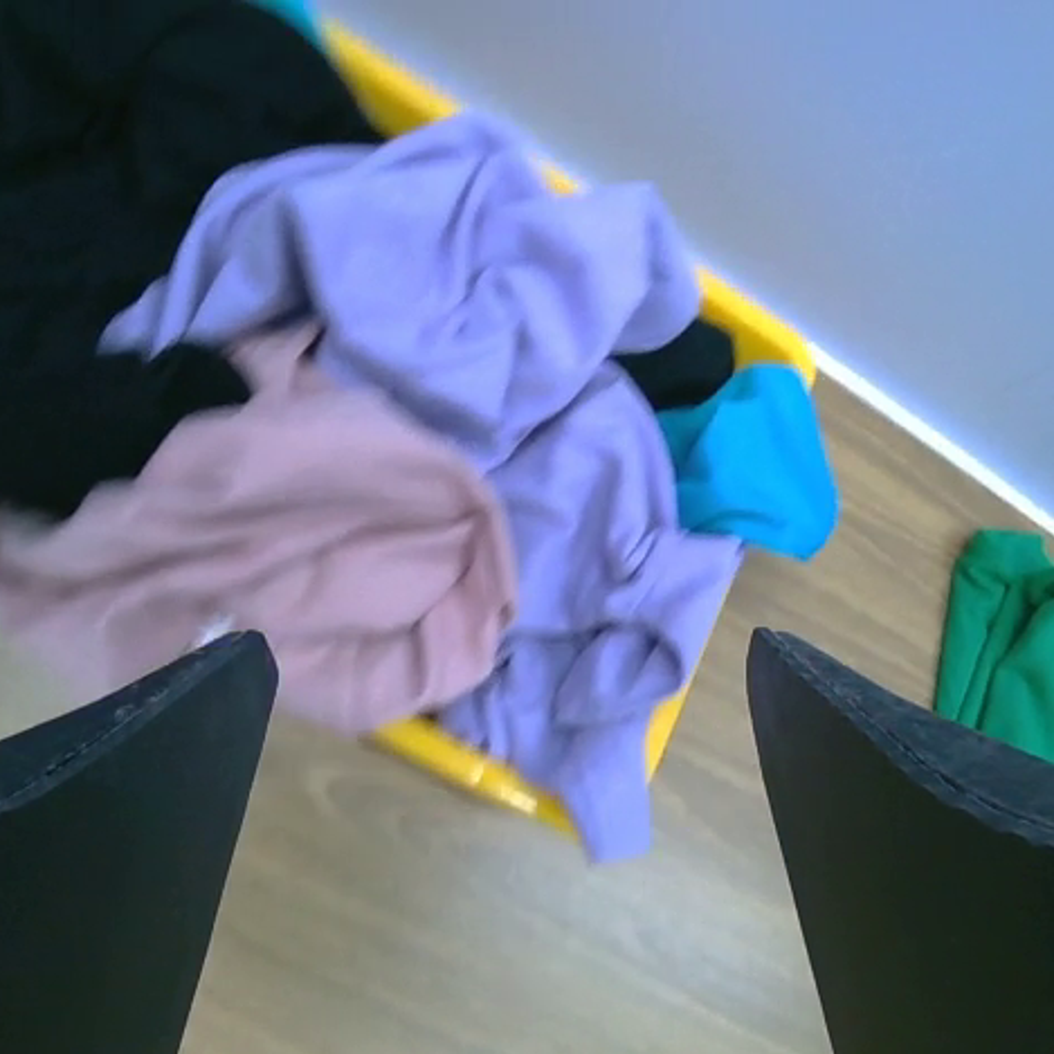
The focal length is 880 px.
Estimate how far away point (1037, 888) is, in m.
0.06
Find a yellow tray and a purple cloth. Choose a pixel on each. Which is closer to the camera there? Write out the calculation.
Yellow tray: at (398, 102), depth ≈ 36.5 cm
Purple cloth: at (479, 293), depth ≈ 30.0 cm
Comparison: 30.0 < 36.5
Closer to the camera: purple cloth
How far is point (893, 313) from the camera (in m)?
0.44
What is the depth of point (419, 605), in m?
0.28
